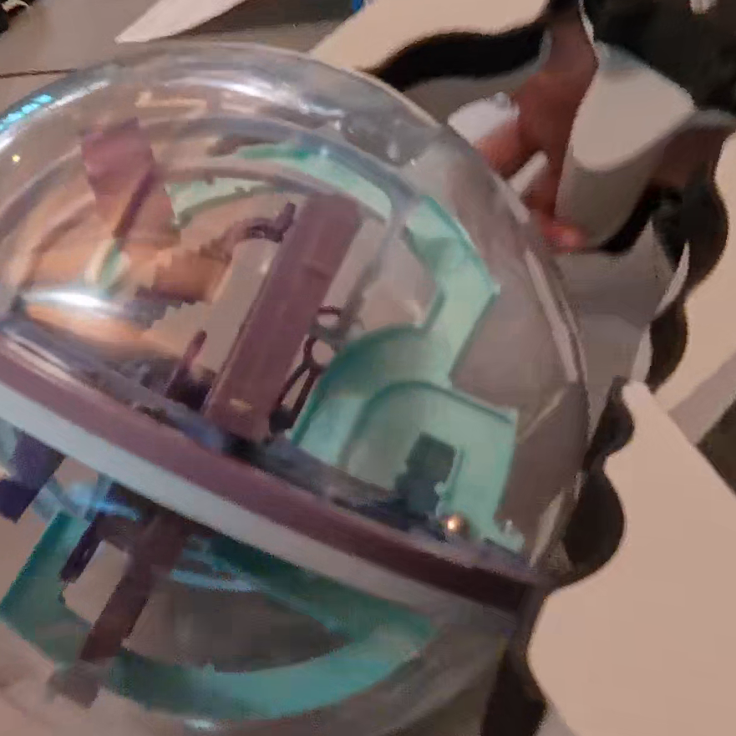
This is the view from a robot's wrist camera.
| pixel (689, 638) distance to camera (centimeters) | 8.1 |
| pixel (681, 361) distance from pixel (345, 232) (centimeters) | 8.8 |
| camera-to-pixel (132, 281) distance (centimeters) | 9.4 |
